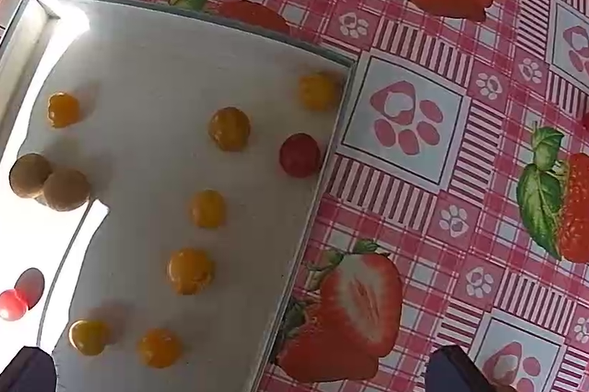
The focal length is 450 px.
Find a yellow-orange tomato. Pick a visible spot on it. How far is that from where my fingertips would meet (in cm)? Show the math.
Where the fingertips would meet: at (243, 346), depth ≈ 12.9 cm
Yellow-orange tomato: at (187, 271), depth ≈ 22.6 cm
Forward = object depth - fingertip depth = 22.6 - 12.9 = 9.7 cm
Right of the fingertips ≈ -2.7 cm
Down from the fingertips ≈ -1.3 cm
Distance = sqrt(forward^2 + right^2 + down^2) = sqrt(9.7^2 + (-2.7)^2 + (-1.3)^2) = 10.2 cm
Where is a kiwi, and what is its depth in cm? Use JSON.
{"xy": [32, 170], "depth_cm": 23.6}
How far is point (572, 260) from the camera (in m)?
0.232
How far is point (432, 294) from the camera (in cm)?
23.9
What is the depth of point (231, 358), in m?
0.241
